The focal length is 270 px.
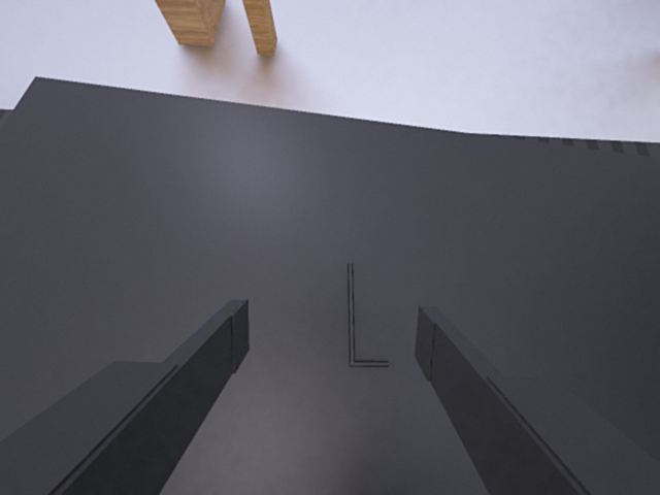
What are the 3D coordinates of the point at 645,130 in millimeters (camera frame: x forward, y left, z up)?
(1183, -1389, 516)

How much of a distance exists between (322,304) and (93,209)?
0.220 meters

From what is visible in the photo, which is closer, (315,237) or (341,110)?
(315,237)

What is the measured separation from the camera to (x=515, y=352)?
7.66 inches

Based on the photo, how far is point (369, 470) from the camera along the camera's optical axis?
0.175 metres

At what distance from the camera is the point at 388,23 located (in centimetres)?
142.2

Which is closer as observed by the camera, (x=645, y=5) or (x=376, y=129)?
(x=376, y=129)

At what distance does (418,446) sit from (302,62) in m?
1.596

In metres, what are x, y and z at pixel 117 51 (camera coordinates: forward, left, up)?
(1.406, 1.115, 1.029)

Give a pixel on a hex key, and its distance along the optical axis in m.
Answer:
[352, 328], 0.199 m

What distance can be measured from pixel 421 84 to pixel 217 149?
4.470ft

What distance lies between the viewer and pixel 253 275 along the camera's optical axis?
0.709ft

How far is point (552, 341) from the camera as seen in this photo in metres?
0.196

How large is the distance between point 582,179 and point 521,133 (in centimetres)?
123.0

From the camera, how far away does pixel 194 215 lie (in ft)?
0.767

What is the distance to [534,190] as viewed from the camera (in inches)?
9.19

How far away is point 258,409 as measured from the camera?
0.614 feet

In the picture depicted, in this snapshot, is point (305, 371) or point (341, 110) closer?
point (305, 371)
